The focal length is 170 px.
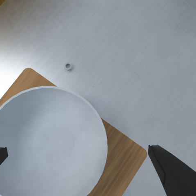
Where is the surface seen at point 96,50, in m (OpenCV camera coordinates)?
(-0.003, -0.087, 0.302)

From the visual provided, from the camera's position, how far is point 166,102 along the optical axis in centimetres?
29.3

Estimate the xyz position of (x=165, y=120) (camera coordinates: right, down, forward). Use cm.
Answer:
(11.8, 3.9, 28.9)

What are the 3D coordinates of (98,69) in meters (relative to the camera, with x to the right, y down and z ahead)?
(0.000, -0.051, 0.297)

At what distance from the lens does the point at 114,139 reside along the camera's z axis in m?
0.28

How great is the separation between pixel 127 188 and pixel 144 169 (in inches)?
1.64

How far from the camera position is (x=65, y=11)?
0.31 metres

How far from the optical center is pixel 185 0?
0.32m

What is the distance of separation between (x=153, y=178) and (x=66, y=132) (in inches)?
6.45

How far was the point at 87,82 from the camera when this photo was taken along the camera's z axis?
0.29m

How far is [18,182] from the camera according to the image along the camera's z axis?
242mm

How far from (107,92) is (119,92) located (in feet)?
0.07

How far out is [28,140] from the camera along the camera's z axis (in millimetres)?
271

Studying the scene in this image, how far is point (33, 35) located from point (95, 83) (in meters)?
0.14

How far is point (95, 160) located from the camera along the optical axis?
245mm

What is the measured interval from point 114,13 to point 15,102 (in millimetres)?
236

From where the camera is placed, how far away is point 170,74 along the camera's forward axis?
300 millimetres
